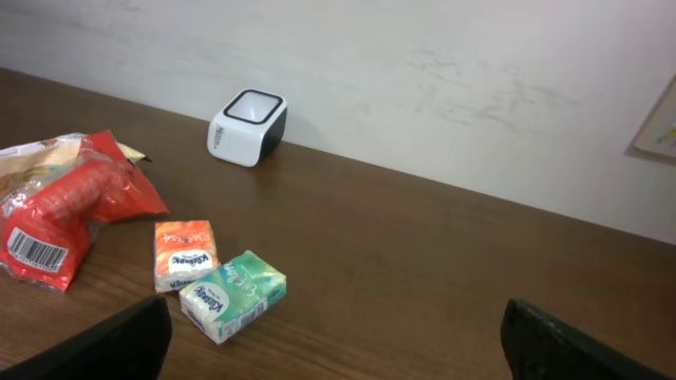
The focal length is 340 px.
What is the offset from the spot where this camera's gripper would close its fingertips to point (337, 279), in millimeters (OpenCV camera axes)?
(3, 60, 266)

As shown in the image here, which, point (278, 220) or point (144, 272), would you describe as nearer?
point (144, 272)

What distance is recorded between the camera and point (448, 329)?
0.328 meters

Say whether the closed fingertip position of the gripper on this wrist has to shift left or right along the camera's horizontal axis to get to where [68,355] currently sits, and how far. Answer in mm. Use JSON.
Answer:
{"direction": "left", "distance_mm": 48}

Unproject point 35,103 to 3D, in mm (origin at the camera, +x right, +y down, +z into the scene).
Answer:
(-527, -149, 596)

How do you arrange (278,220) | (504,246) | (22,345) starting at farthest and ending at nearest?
1. (504,246)
2. (278,220)
3. (22,345)

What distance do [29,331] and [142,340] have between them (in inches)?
10.07

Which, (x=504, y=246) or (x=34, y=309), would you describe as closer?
(x=34, y=309)

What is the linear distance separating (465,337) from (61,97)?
30.94 inches

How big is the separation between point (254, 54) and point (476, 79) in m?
0.379

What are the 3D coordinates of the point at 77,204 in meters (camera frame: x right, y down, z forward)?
(-0.223, 0.013, 0.295)

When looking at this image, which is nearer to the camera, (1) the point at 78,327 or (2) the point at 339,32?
(1) the point at 78,327

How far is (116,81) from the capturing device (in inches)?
27.14

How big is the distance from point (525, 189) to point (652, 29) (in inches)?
10.84

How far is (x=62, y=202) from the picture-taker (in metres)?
0.284

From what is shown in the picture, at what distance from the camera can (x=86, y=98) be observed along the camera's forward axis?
26.09 inches

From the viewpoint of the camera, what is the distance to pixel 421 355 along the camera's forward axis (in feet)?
0.977

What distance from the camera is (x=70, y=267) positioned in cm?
28.6

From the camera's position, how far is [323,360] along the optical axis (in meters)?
0.276

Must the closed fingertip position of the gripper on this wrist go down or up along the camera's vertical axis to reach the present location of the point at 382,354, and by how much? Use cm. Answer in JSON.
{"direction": "down", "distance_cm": 10.7}

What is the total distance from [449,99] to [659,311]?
1.281 ft

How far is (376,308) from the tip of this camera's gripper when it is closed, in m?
0.256

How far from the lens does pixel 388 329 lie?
0.315 m

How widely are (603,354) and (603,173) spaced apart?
63.6cm

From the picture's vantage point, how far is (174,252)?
303 mm

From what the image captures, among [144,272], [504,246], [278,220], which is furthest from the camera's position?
[504,246]

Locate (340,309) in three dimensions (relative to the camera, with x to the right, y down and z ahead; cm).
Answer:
(0.5, 11.5, 32.6)
